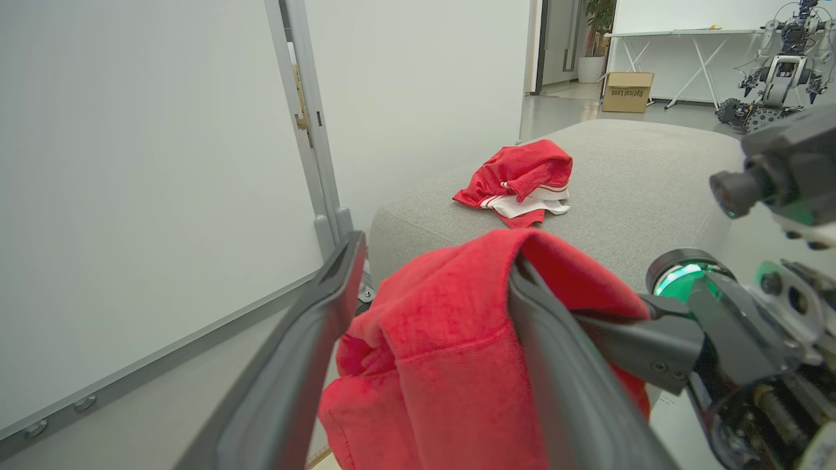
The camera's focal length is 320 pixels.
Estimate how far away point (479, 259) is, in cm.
9.3
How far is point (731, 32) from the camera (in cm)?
255.5
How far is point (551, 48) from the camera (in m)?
4.273
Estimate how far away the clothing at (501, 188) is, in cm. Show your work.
True size ≈ 19.3 cm
Edges: (453, 198), (569, 176)
Size in pixels = √((569 − 453)² + (198 − 176)²) = 118 px
Distance = focal length × true size ÷ size in pixels = 320 × 19.3 ÷ 118 = 52.3 cm
